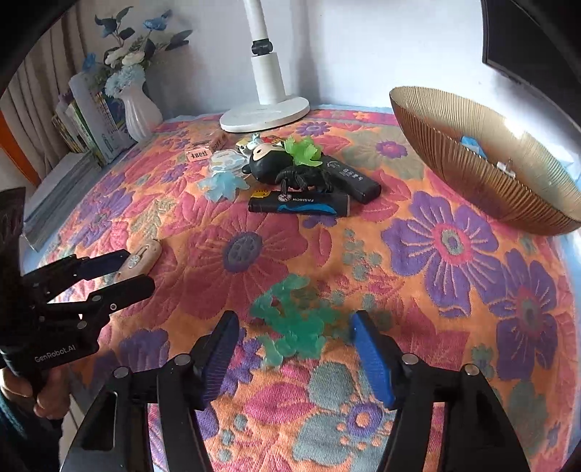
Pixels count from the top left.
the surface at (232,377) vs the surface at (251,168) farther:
The surface at (251,168).
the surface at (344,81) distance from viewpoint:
33 cm.
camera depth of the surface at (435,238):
15 cm.
